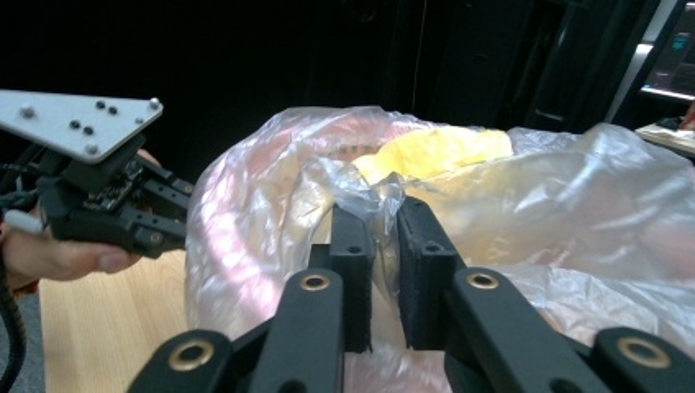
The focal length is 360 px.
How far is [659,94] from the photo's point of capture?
1.503m

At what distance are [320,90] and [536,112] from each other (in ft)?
3.010

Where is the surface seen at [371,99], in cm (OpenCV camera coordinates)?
(11.0, -44.0, 161.2)

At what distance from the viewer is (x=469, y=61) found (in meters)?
1.536

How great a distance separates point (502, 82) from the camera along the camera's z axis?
1.536 m

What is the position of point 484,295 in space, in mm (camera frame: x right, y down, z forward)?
(25, 18, 66)

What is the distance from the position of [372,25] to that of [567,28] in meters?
0.750

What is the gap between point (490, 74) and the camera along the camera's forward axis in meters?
1.536

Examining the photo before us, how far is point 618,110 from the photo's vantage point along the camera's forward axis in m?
1.743

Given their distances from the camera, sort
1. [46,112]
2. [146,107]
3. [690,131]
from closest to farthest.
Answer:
1. [46,112]
2. [146,107]
3. [690,131]

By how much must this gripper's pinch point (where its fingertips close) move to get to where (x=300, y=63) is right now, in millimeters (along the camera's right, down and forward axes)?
(-190, -529, 1283)

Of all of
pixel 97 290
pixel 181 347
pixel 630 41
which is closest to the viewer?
pixel 181 347

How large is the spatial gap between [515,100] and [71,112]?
1681mm

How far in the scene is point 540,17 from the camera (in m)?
1.397

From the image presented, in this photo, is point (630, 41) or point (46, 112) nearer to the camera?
point (46, 112)

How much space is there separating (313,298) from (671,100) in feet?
6.622

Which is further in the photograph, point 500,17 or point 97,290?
point 500,17

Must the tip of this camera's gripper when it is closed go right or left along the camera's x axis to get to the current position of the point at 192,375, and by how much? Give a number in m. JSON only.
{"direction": "left", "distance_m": 0.031}

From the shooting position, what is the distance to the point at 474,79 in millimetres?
1562

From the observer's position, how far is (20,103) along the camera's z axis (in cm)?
17.8

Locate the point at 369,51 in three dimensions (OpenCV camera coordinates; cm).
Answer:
(9.8, -62.4, 153.4)

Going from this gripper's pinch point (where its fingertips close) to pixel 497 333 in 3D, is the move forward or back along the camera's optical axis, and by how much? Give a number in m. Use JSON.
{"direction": "back", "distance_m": 0.056}

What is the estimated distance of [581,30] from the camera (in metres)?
1.751

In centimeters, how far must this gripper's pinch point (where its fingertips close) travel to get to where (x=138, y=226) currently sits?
19.5

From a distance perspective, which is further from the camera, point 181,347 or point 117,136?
point 117,136

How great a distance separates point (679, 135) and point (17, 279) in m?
1.748

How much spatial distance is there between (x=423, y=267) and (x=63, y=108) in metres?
0.213
